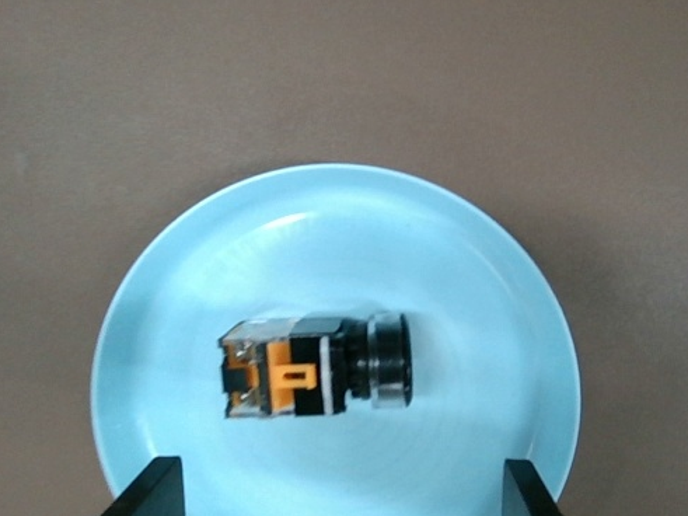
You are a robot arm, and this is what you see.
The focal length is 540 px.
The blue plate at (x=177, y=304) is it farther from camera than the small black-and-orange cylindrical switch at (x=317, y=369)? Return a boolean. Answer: true
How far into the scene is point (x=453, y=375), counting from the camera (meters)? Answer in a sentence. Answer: Along the camera's viewing axis, point (x=453, y=375) is 0.213 m out.
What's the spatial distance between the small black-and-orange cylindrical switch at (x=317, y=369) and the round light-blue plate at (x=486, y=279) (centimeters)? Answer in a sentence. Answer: A straight line from the small black-and-orange cylindrical switch at (x=317, y=369) to the round light-blue plate at (x=486, y=279) would be 7.3 cm long.
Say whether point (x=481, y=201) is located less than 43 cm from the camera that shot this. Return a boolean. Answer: true
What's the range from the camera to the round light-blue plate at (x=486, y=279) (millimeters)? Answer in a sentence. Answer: From the lens, the round light-blue plate at (x=486, y=279) is about 206 mm away.
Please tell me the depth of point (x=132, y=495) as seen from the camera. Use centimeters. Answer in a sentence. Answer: Point (x=132, y=495) lies at roughly 12.6 cm from the camera.
